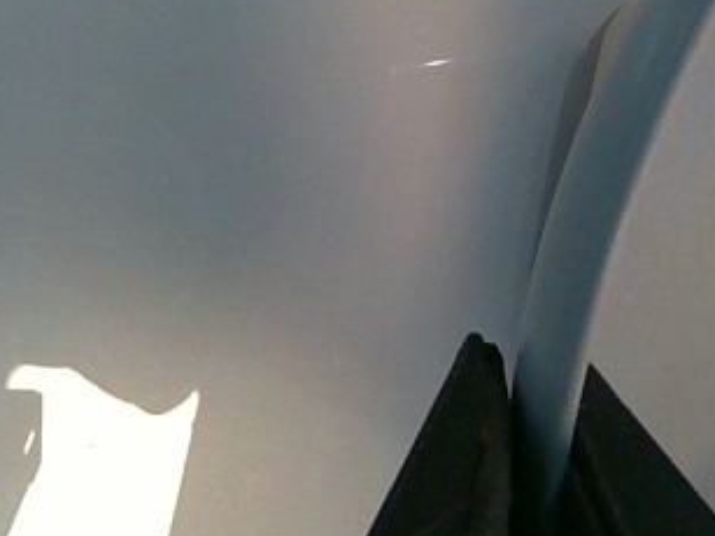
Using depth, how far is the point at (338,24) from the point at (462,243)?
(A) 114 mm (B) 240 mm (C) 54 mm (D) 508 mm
(A)
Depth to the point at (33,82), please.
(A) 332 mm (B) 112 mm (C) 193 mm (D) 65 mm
(A)
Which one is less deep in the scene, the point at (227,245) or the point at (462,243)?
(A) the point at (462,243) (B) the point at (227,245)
(B)
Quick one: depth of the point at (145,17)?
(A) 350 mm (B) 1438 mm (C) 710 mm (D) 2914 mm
(A)
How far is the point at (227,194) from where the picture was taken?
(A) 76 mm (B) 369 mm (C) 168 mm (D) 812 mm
(B)
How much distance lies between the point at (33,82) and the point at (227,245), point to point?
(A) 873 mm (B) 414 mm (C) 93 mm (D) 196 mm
(C)
